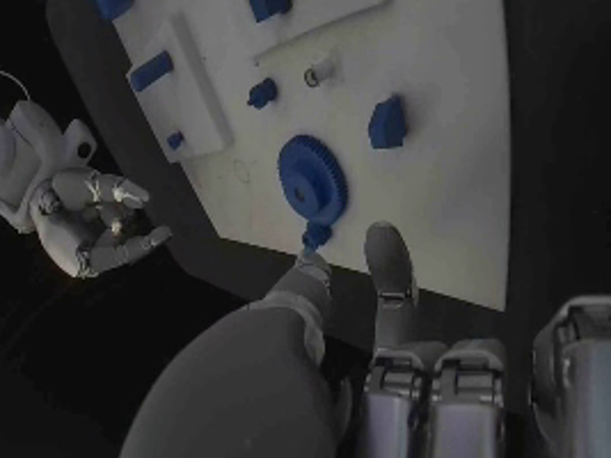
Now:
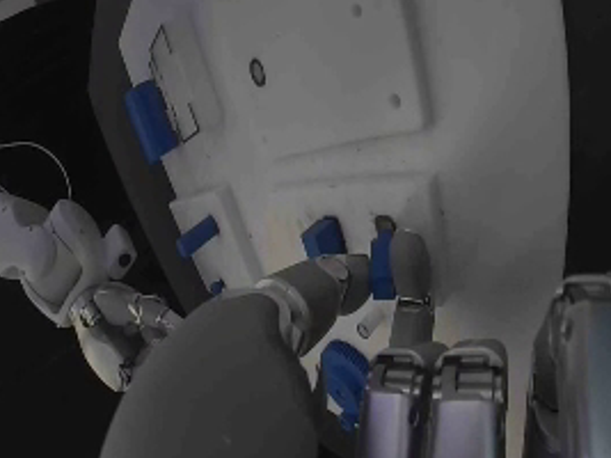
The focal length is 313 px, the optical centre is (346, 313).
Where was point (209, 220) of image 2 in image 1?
[163, 56]
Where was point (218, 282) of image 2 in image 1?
[176, 135]
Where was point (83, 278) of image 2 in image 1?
[42, 169]
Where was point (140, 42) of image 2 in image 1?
out of view
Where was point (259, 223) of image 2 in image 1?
[210, 35]
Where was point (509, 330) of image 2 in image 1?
[455, 15]
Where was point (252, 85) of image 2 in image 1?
out of view
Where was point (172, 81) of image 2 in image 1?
out of view
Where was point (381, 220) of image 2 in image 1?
out of view
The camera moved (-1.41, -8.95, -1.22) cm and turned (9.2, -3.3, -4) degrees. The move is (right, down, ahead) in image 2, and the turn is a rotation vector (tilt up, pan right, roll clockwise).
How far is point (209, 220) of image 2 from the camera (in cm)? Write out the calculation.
Match in image 1: (163, 56)
Lens distortion: too large to triangulate
Depth: about 25.5 cm
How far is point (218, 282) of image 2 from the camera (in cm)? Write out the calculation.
Match in image 1: (176, 135)
Lens distortion: too large to triangulate
Depth: about 32.2 cm
